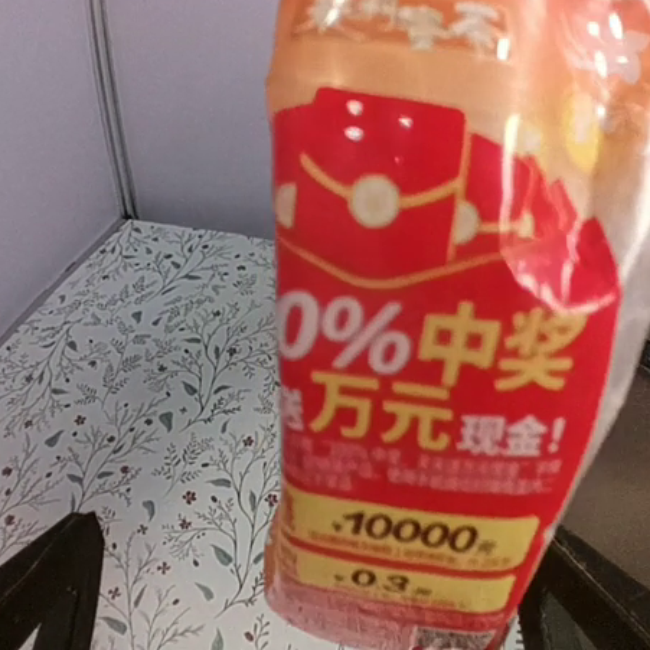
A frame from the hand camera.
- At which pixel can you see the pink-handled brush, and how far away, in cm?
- not in view
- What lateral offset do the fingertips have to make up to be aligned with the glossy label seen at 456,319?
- right: 1.4 centimeters
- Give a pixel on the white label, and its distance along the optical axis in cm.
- not in the image
